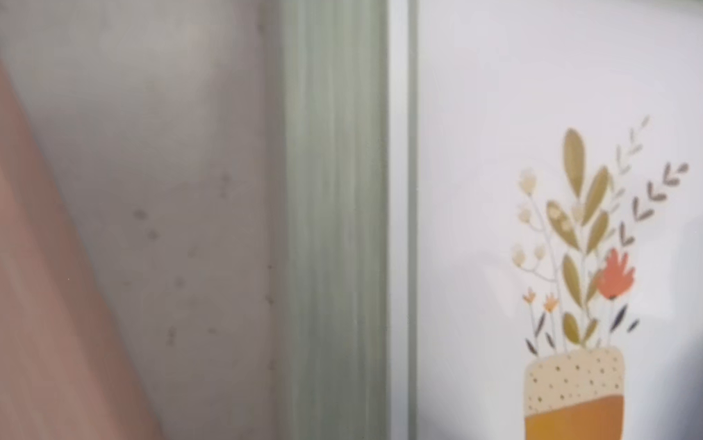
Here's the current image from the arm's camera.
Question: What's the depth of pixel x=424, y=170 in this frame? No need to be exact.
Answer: Approx. 10 cm.

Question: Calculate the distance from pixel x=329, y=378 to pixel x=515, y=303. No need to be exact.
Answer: Approx. 5 cm.

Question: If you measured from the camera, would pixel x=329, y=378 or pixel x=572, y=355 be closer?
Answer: Pixel x=329, y=378.

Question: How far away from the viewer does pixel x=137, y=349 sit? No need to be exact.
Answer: Approx. 9 cm.

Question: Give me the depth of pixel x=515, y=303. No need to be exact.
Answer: Approx. 10 cm.

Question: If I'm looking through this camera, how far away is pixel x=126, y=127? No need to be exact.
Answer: Approx. 9 cm.

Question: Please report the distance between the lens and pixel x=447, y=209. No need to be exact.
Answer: Approx. 10 cm.

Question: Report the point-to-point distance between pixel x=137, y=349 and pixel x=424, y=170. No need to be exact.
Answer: Approx. 6 cm.

